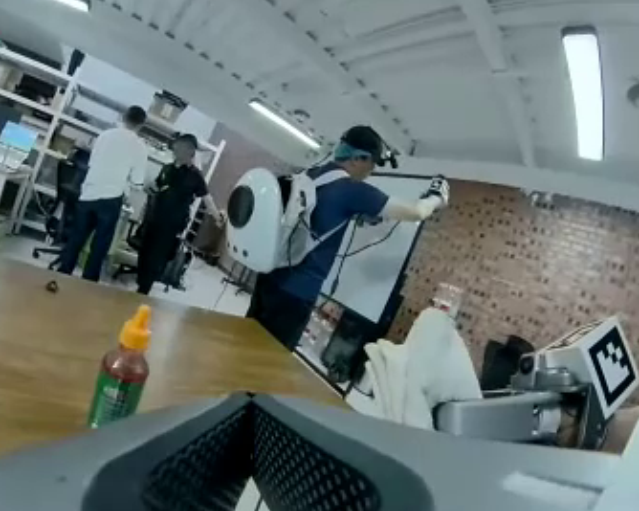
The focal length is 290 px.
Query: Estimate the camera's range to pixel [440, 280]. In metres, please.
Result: Around 3.138 m
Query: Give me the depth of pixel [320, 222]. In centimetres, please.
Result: Around 117.7 cm
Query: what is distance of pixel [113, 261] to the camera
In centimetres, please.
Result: Around 257.9 cm
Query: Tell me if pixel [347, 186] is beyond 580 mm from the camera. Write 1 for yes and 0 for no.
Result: 1
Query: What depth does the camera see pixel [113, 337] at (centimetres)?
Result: Around 45.7 cm
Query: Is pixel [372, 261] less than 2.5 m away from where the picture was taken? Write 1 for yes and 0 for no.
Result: 1
